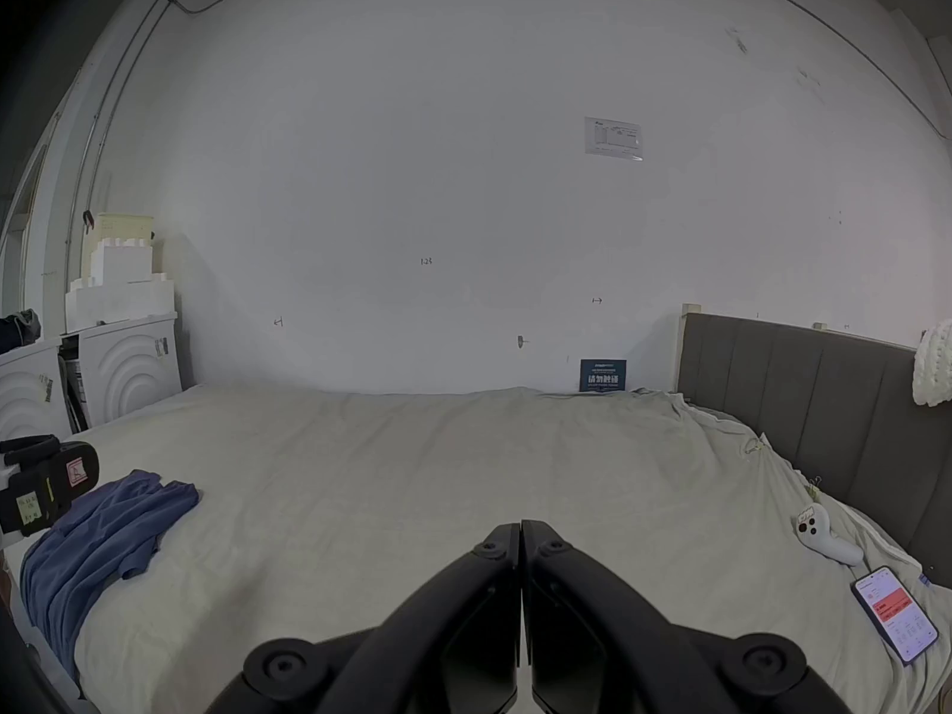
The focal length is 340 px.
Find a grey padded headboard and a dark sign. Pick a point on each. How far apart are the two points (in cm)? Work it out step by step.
Grey padded headboard: pixel (778, 379), depth: about 62.2 cm
Dark sign: pixel (600, 373), depth: about 123.7 cm
Offset across the image: about 29.1 cm
Depth offset = 123.7 - 62.2 = 61.5 cm
Total distance = sqrt(offset across the image^2 + depth offset^2) = sqrt(29.1^2 + 61.5^2) = 68.0 cm
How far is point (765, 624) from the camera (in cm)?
25.3
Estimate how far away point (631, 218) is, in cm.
111.5
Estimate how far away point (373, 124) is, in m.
0.958
